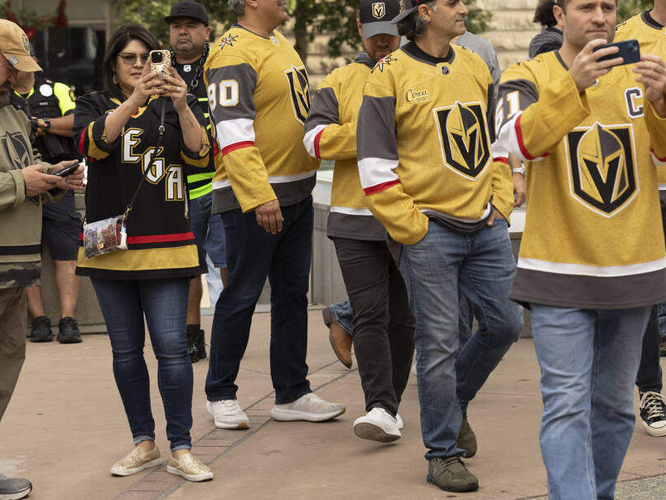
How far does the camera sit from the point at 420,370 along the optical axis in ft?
33.1

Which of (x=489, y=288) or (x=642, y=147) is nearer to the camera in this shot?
(x=642, y=147)

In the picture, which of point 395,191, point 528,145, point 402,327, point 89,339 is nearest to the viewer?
point 528,145

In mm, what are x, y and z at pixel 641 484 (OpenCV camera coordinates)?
(1214, 923, 9954)

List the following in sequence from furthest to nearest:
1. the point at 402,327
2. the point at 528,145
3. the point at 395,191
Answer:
1. the point at 402,327
2. the point at 395,191
3. the point at 528,145

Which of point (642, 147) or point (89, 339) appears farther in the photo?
point (89, 339)

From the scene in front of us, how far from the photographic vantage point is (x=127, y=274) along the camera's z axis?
1044 centimetres

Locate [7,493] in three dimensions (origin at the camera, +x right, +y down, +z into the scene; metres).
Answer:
(-1.31, 0.98, 10.24)

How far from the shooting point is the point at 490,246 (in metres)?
10.1

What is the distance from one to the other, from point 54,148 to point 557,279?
25.6 feet

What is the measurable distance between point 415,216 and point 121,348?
1643 millimetres

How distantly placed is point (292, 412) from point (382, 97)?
296 centimetres

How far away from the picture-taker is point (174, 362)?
10.6 metres

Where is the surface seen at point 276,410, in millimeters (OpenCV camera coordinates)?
(-280, 792, 12513)

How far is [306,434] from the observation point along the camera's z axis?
12.0 meters

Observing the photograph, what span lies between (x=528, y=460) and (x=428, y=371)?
0.97m

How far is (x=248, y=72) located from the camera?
1150 centimetres

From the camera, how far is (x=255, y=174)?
11.3m

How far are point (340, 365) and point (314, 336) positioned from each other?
5.87 feet

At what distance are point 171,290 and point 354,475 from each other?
1.08 metres

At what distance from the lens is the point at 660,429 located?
37.5 ft

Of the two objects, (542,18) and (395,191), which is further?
(542,18)

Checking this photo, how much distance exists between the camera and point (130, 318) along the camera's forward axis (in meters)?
10.7
